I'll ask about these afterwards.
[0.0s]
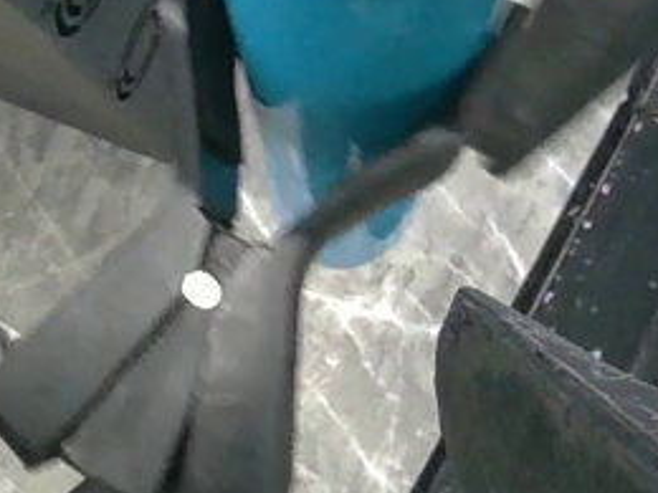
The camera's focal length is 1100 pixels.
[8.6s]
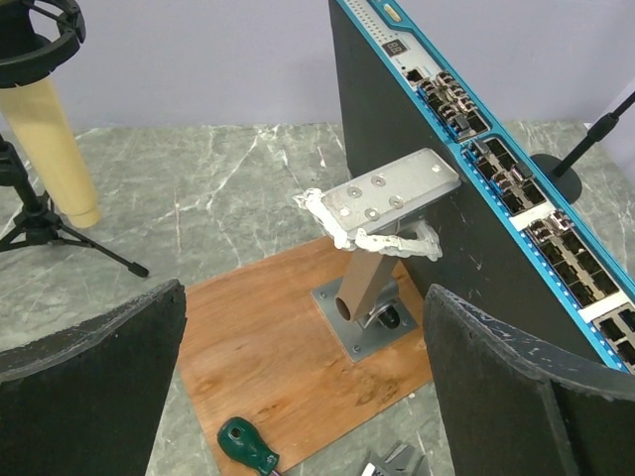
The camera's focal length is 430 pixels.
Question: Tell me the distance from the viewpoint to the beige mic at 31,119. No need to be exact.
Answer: 27 cm.

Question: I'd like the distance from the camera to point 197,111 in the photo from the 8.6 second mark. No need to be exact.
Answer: 64 cm.

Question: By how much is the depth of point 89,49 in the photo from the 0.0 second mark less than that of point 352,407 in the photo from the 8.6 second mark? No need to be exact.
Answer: 16 cm.

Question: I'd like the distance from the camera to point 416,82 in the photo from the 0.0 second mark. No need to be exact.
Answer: 12 cm.

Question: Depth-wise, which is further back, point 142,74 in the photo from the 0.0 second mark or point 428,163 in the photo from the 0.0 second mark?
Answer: Point 142,74 in the photo from the 0.0 second mark.

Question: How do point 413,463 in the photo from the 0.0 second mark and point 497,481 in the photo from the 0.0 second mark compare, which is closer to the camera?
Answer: Point 497,481 in the photo from the 0.0 second mark.

